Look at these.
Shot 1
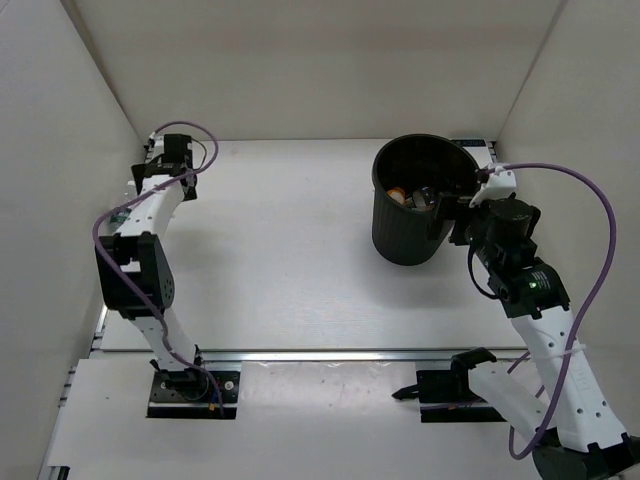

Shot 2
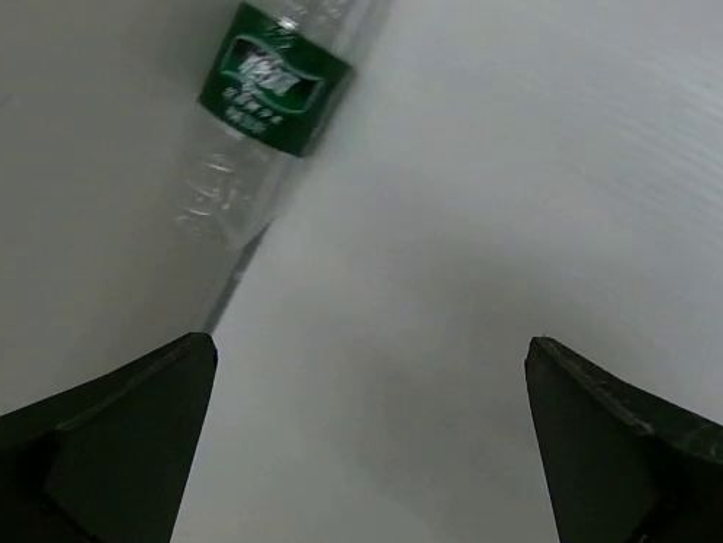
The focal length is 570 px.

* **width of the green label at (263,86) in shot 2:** 6.1 centimetres
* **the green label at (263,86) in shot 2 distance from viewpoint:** 27.2 centimetres
